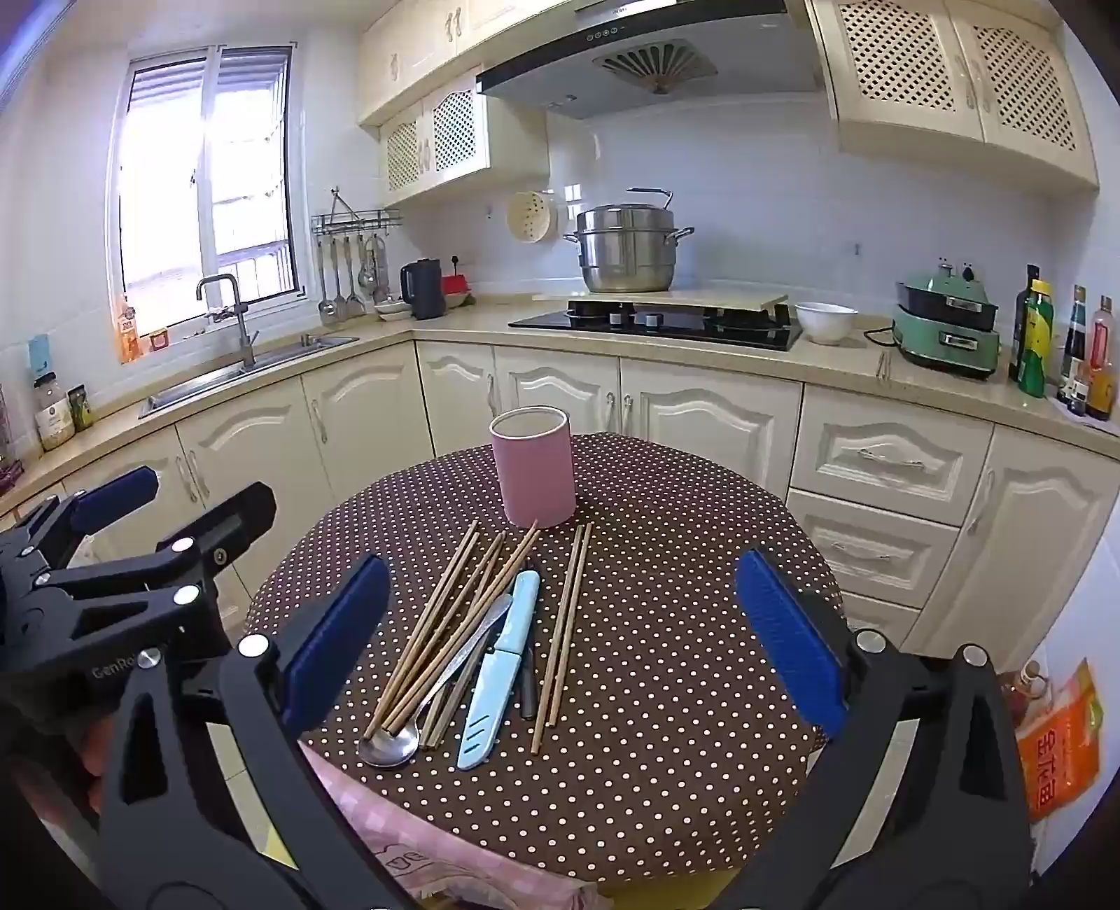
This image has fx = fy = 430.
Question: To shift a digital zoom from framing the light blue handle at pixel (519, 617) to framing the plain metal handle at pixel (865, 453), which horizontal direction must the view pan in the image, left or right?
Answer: right

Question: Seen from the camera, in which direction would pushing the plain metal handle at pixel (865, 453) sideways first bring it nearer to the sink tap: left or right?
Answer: left

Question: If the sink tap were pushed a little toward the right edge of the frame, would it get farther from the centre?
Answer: no

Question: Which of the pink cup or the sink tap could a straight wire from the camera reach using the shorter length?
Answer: the pink cup

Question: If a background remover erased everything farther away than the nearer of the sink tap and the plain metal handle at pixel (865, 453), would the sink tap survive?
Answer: no

